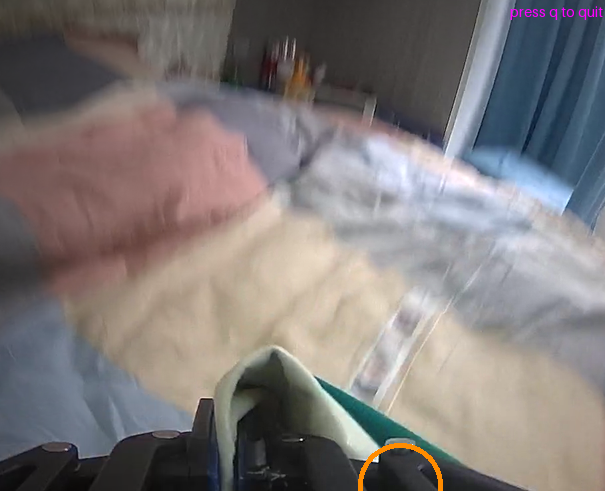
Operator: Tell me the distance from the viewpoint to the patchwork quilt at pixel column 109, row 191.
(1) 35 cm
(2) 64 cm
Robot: (1)
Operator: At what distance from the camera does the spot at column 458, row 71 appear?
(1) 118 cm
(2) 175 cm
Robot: (1)
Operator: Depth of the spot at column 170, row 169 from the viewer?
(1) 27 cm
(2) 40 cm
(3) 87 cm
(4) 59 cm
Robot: (2)
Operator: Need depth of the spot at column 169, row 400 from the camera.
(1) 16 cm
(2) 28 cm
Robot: (2)
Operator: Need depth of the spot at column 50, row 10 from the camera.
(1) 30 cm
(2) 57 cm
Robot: (2)
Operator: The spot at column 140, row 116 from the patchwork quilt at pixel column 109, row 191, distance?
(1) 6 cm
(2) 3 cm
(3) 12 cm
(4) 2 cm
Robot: (3)
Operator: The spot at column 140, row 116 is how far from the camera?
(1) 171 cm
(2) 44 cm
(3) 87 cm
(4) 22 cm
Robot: (2)
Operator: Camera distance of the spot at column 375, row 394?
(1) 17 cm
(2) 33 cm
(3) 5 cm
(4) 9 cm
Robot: (2)
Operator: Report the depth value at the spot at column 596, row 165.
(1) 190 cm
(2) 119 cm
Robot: (2)
